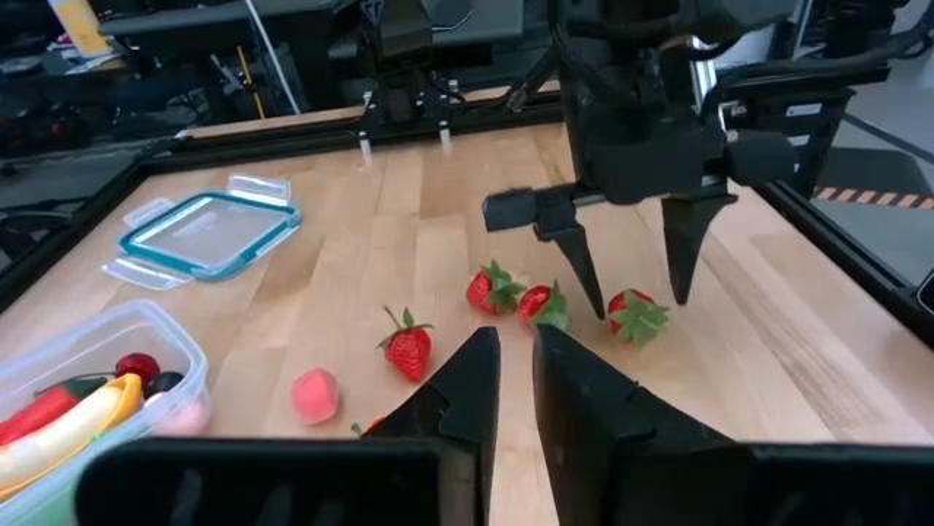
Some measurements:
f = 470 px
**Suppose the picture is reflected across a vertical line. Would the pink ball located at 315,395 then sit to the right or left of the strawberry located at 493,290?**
right

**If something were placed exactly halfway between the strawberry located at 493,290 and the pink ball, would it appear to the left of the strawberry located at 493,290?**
yes

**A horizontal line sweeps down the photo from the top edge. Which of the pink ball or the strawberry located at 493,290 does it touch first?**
the strawberry

